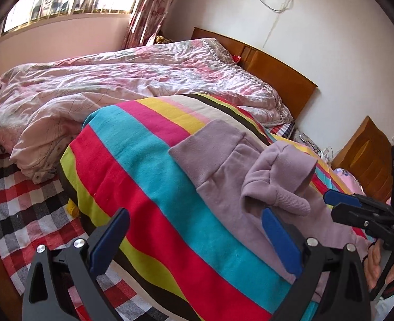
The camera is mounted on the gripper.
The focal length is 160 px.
Distance to the waistband at (205, 141) exceeds distance to the ribbed leg cuff at (278, 185) by how much, in inches? 1.4
From the camera's point of view, is the striped blanket at (150, 169) or the wooden headboard at (273, 67) farther away? wooden headboard
What's the distance to point (247, 190) from the camera position, in inches? 7.3
How far does the camera sit from point (330, 161), in inches? 49.2
